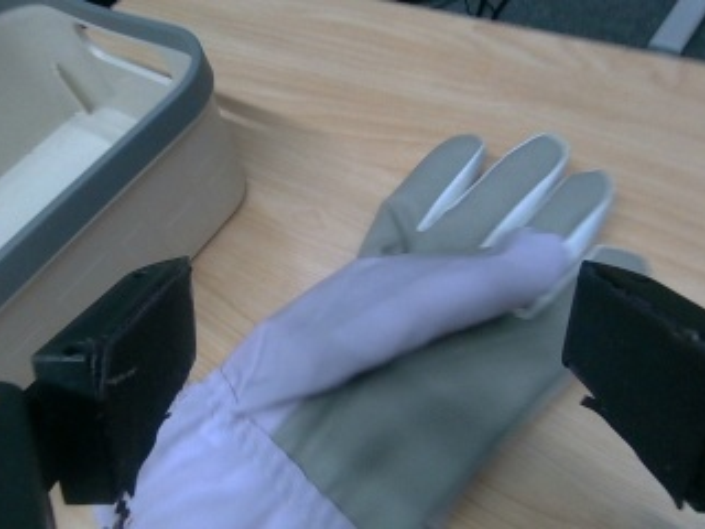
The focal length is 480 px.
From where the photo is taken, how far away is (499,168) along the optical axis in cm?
23.1

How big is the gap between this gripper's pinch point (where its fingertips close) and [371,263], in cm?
8.4

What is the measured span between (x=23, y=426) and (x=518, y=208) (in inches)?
8.10

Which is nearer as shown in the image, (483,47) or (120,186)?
(120,186)

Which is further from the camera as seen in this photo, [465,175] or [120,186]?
[465,175]

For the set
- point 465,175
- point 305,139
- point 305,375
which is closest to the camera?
point 305,375

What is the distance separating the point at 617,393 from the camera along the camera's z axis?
0.081m

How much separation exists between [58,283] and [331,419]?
0.122 metres

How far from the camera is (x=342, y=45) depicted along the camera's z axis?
33.8cm

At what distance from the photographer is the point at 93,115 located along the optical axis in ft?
1.057

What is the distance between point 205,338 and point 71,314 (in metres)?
0.061

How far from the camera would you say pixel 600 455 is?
18.4 centimetres

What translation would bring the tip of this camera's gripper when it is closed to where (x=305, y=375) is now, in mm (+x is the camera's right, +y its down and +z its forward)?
(-21, 34, 61)

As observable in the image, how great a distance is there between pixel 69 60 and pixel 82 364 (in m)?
0.308

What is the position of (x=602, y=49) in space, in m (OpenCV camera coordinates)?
(0.152, -0.131, 0.296)

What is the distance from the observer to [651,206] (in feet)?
0.773

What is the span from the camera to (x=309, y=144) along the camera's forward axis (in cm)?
29.2

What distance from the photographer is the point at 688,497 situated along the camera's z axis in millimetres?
69

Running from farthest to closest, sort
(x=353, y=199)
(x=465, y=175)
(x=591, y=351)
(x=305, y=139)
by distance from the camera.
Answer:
(x=305, y=139)
(x=353, y=199)
(x=465, y=175)
(x=591, y=351)

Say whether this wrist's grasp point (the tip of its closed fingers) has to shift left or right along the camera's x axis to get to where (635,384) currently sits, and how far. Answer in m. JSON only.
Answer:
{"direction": "right", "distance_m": 0.041}

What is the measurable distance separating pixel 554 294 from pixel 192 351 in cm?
15.3

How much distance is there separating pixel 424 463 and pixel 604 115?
216 mm

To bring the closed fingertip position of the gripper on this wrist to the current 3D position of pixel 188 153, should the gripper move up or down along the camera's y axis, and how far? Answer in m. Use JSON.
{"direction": "up", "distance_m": 0.057}

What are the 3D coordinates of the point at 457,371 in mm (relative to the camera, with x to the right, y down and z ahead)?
(39, 40, 181)

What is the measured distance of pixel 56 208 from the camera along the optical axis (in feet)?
0.552

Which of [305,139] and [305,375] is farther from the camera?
[305,139]

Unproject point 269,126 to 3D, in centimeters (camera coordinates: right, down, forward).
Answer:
(-5.3, -8.8, 30.5)
